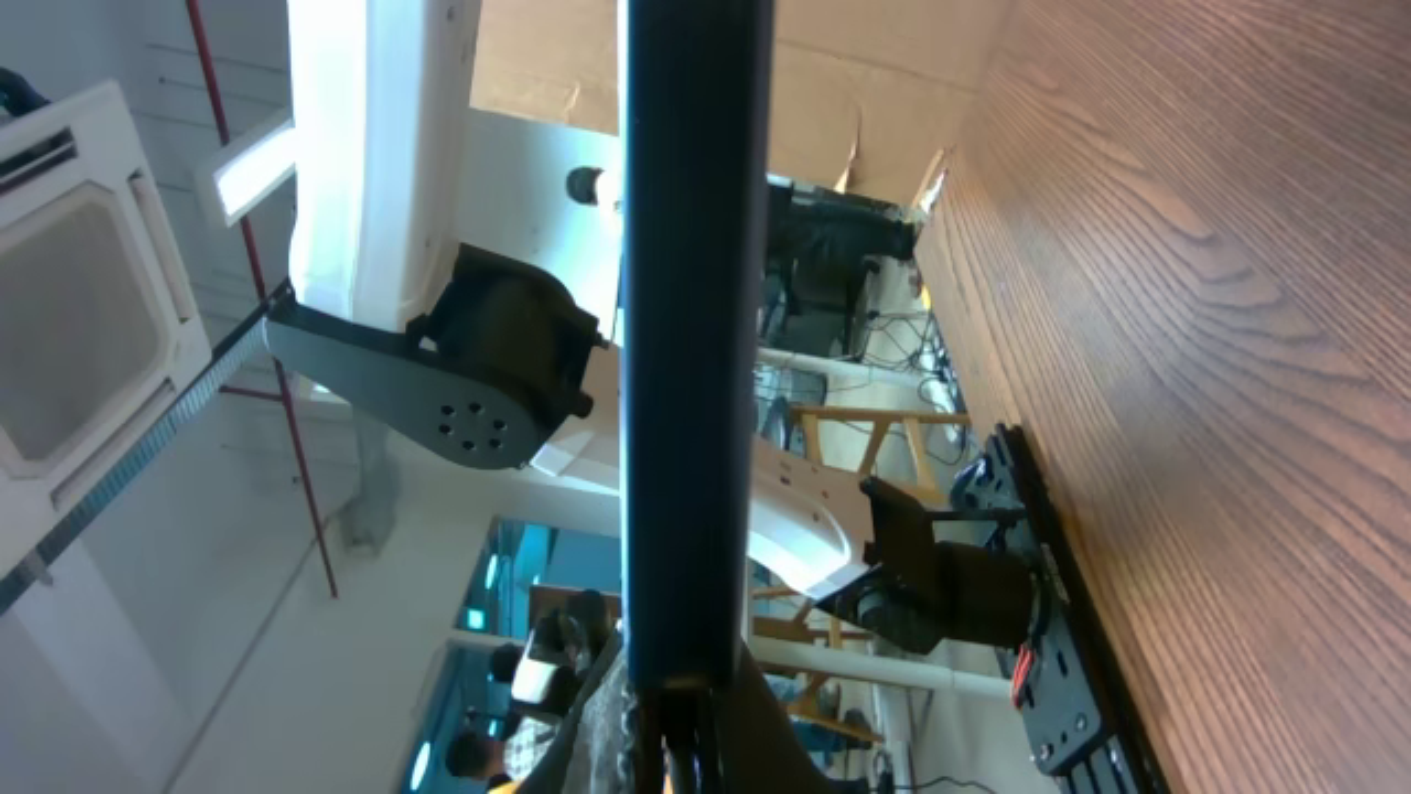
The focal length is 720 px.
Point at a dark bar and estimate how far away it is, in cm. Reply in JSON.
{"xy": [697, 43], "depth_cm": 5.6}
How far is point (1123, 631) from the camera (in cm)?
39.7
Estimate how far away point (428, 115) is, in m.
0.248
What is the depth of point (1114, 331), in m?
0.455
